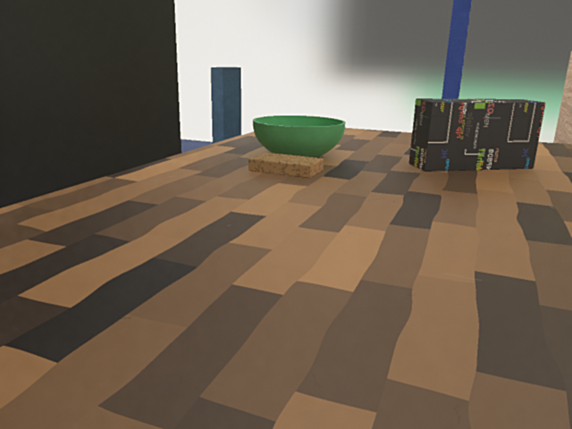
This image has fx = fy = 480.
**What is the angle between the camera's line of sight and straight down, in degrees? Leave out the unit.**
72

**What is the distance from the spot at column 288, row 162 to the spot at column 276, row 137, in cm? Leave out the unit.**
6

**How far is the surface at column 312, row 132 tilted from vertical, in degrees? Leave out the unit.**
6

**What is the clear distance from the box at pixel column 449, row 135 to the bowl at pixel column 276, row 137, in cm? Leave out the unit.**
7

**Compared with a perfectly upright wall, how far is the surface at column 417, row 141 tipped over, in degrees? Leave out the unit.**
0

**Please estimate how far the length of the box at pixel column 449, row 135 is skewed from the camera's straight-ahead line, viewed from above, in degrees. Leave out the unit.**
78

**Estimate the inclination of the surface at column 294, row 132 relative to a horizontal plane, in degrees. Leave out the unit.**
84

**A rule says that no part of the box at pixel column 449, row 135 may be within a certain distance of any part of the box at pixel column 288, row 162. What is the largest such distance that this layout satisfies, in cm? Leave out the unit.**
10

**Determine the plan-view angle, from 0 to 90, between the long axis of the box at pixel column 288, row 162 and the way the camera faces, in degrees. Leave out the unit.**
67

